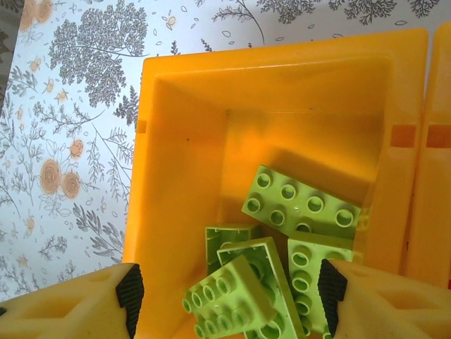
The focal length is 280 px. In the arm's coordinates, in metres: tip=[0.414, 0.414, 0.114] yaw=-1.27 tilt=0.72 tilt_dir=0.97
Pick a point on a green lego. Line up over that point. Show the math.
Green lego: at (290, 206)
Going straight down, the gripper lands at: (284, 246)
Gap right in the image ≈ 0.001 m
Gap up in the image ≈ 0.021 m
Image right, in the arm's axes = (cos(yaw), sin(yaw)) = (cos(-1.27), sin(-1.27)) = (0.296, -0.955)
Image up, in the arm's axes = (-sin(yaw), cos(yaw)) = (0.955, 0.296)
Move = gap right × image right + gap up × image up = 0.001 × (0.296, -0.955) + 0.021 × (0.955, 0.296) = (0.020, 0.005) m
Goal = tip + move = (0.414, 0.414) + (0.020, 0.005) = (0.434, 0.419) m
Length of the move = √(0.020² + 0.005²) = 0.021 m
Already lined up (within 0.02 m)? 0.021 ≥ 0.02, so no
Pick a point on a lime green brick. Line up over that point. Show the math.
Lime green brick: at (229, 303)
Going straight down, the gripper lands at: (284, 246)
Gap right in the image ≈ -0.024 m
Gap up in the image ≈ -0.027 m
Image right, in the arm's axes = (cos(yaw), sin(yaw)) = (cos(-1.27), sin(-1.27)) = (0.296, -0.955)
Image up, in the arm's axes = (-sin(yaw), cos(yaw)) = (0.955, 0.296)
Move = gap right × image right + gap up × image up = -0.024 × (0.296, -0.955) + (-0.027) × (0.955, 0.296) = (-0.033, 0.015) m
Goal = tip + move = (0.414, 0.414) + (-0.033, 0.015) = (0.381, 0.429) m
Length of the move = √((-0.033)² + 0.015²) = 0.036 m
Already lined up (within 0.02 m)? 0.036 ≥ 0.02, so no
